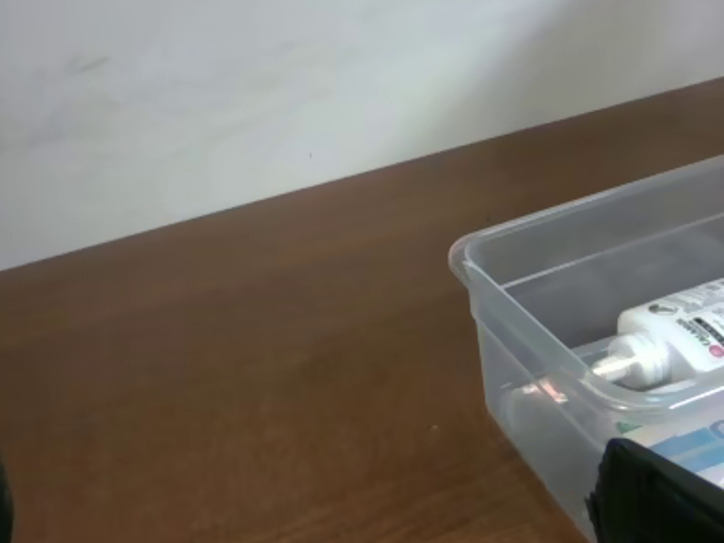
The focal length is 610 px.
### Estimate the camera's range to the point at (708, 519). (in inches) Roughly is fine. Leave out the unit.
3

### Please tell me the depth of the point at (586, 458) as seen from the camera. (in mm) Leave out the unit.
243

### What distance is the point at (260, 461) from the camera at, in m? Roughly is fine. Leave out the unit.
0.33

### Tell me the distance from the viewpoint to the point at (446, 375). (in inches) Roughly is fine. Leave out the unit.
14

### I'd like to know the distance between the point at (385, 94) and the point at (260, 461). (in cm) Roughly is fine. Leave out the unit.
42

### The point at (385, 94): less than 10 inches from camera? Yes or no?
no

